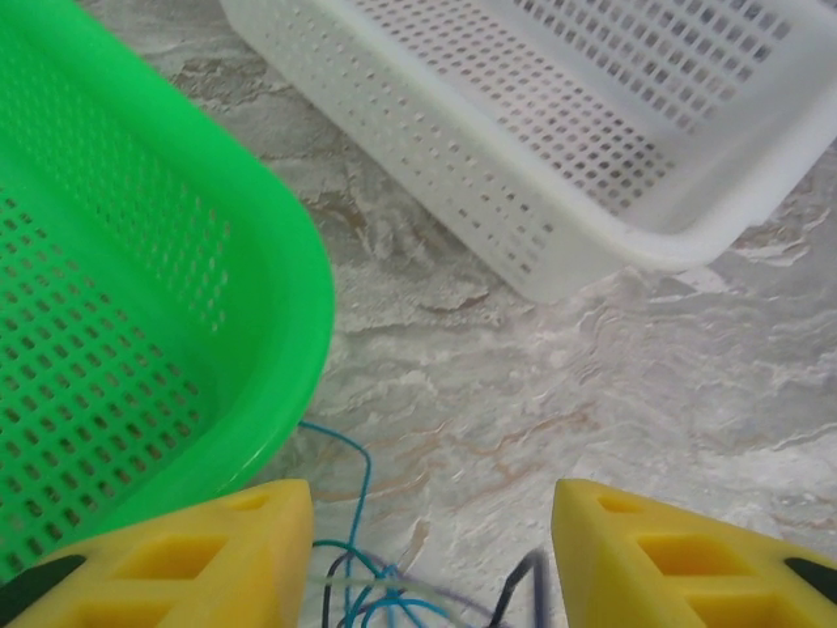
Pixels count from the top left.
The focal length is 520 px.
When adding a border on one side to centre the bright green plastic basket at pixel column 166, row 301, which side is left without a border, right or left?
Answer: right
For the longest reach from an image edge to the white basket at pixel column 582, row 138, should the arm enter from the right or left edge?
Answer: left
